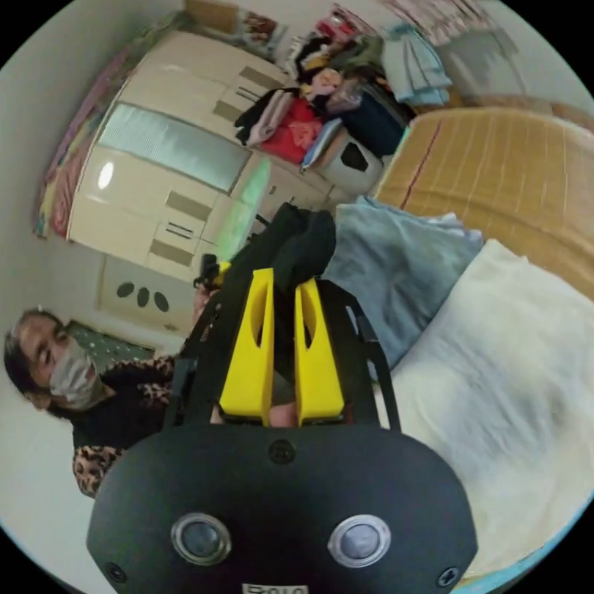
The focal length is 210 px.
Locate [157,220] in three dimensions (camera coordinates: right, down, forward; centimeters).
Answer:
(-123.2, -68.3, 150.2)

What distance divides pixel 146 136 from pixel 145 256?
110.5cm

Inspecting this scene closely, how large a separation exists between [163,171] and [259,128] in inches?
35.46

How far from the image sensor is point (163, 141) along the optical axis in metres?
1.203

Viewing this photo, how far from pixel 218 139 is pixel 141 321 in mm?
2694

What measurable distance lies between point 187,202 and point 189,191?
98mm

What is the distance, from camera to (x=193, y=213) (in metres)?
1.584

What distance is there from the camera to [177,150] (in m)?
1.282

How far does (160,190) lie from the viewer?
1393 mm

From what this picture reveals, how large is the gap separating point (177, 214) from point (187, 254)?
387 mm

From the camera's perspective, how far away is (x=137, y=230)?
1473mm

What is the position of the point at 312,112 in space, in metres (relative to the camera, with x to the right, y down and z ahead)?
(0.129, -1.318, 1.128)

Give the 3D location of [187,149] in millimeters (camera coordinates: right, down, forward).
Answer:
(-898, -1227, 1309)

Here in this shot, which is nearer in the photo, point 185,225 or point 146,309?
point 185,225

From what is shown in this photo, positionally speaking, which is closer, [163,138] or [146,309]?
[163,138]

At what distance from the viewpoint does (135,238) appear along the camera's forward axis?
4.922 ft

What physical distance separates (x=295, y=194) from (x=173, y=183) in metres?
1.078

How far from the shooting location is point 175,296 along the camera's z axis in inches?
101.62

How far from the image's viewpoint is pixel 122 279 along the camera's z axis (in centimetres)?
221.5

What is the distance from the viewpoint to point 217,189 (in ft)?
5.092

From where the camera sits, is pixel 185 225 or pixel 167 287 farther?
pixel 167 287
